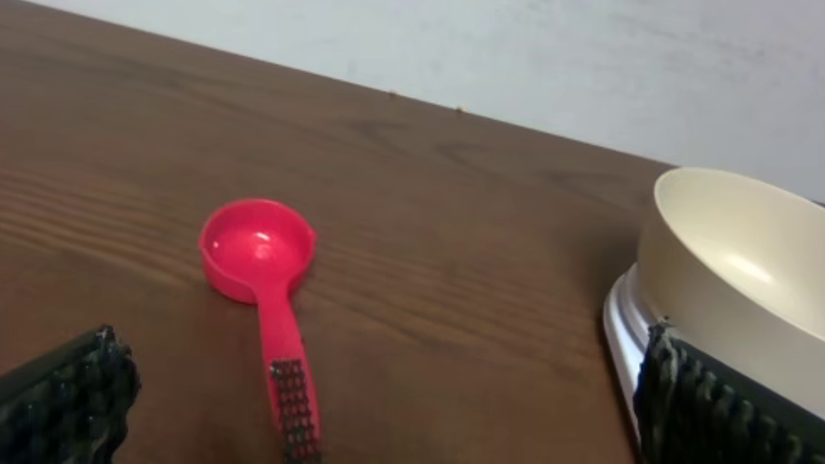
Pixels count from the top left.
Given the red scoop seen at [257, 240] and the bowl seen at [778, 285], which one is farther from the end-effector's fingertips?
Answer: bowl
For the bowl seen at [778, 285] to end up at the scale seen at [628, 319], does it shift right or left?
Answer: left
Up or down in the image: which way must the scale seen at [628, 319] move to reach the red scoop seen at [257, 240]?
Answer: up
